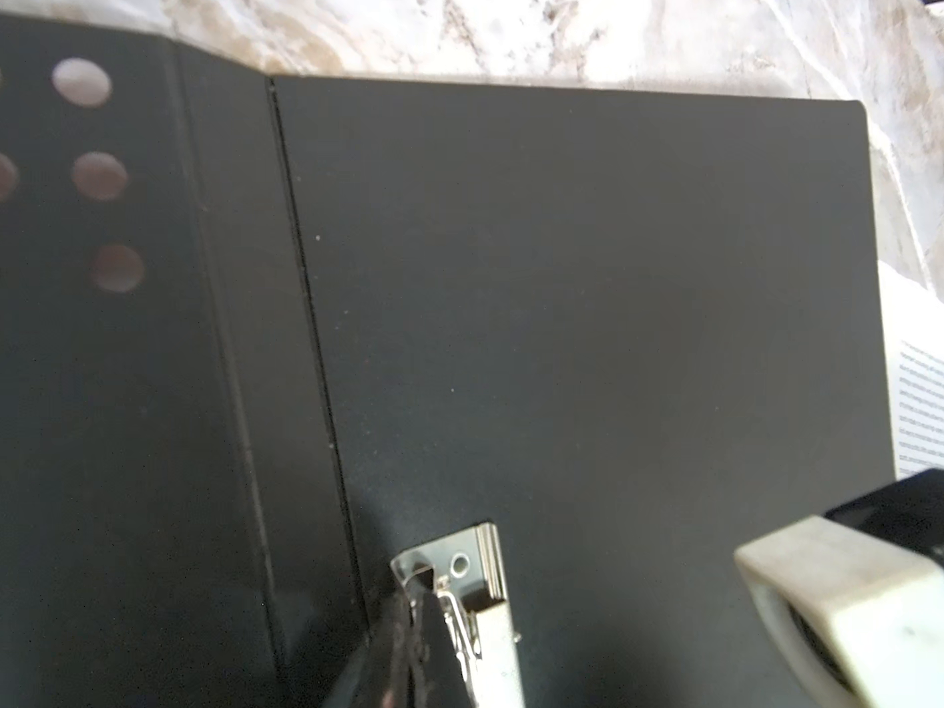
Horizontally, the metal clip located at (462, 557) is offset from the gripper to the right.
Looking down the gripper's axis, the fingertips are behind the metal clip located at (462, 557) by 15 mm.
